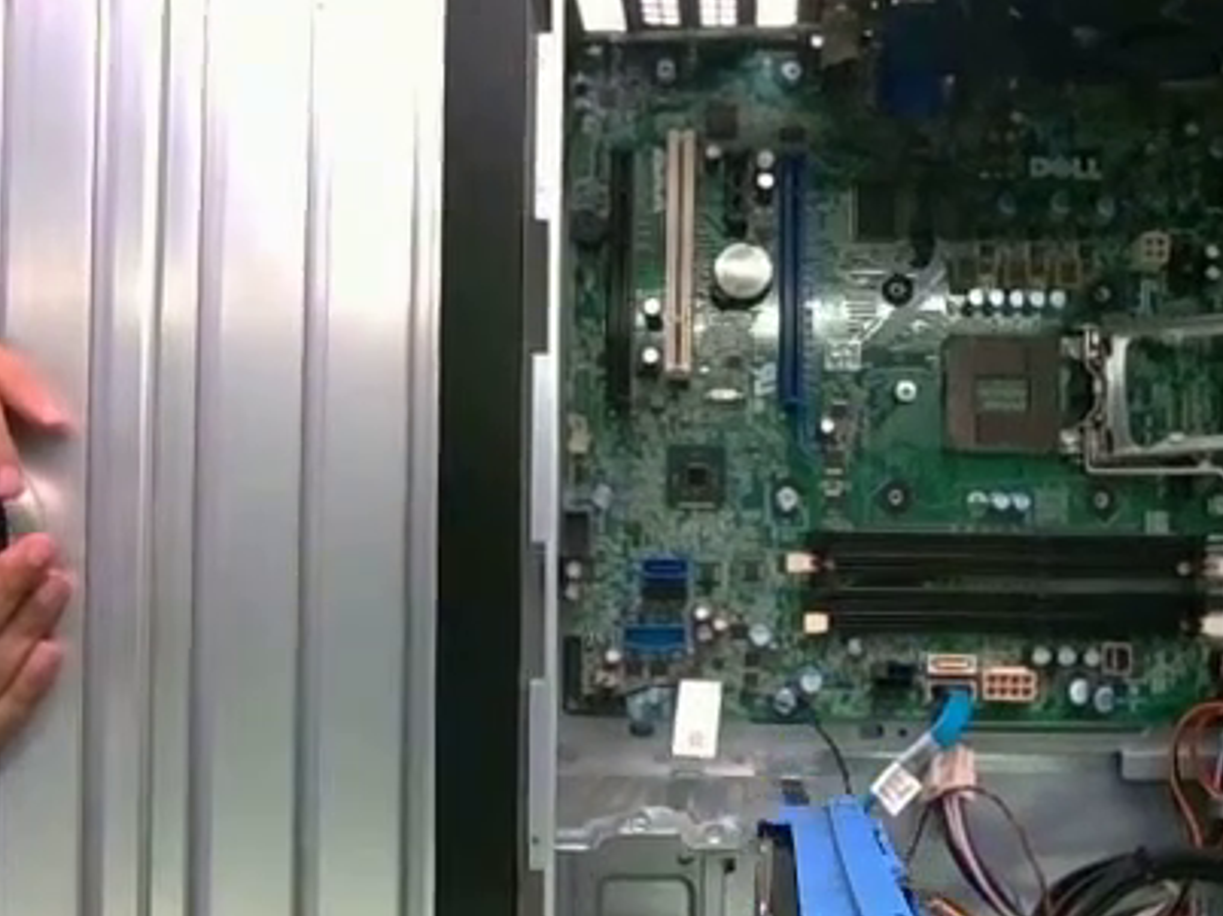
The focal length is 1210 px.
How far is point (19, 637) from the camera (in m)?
0.433
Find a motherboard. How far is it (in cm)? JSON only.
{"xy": [917, 388], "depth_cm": 43.3}
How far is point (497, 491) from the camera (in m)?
0.276
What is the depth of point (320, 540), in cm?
44.8
